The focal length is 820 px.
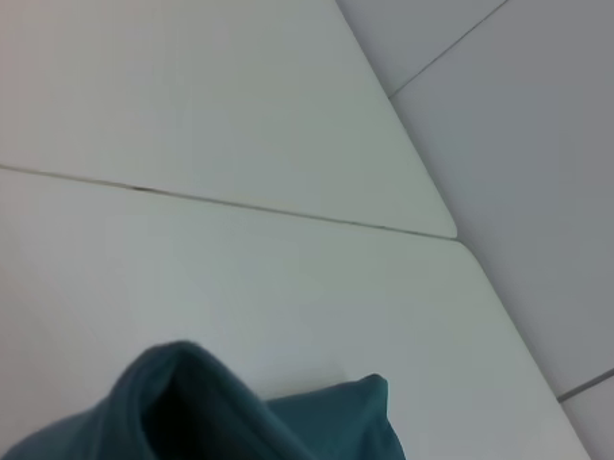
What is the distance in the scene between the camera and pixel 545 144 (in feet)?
2.878

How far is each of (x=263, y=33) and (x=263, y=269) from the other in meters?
0.329

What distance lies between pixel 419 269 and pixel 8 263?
0.445m

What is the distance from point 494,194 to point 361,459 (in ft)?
1.525

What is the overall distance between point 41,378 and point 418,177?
1.963ft

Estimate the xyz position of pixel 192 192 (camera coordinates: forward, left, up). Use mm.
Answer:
(559, 78, 25)

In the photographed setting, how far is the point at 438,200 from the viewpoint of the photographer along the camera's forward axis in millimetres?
915

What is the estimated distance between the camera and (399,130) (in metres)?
0.954

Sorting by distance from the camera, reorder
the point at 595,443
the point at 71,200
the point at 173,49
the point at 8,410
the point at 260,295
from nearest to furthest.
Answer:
the point at 8,410
the point at 71,200
the point at 260,295
the point at 173,49
the point at 595,443

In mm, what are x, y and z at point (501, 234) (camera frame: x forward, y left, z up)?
(897, -210, -5)

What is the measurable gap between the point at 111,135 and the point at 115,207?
0.062 metres

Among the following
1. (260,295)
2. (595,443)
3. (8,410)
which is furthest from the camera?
(595,443)

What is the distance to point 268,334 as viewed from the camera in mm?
530

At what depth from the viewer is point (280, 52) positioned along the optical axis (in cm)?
82.0

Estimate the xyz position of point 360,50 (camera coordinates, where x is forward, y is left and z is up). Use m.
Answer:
(1.012, -0.065, 0.219)

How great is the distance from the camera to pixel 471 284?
0.844m

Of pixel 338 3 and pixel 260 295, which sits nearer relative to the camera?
pixel 260 295

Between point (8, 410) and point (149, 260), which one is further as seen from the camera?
point (149, 260)

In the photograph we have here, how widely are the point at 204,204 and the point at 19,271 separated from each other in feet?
0.579

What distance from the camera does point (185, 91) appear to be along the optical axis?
0.633 m

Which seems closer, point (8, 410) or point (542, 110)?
point (8, 410)

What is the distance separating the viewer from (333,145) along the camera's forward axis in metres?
0.786

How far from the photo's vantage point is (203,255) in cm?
52.7
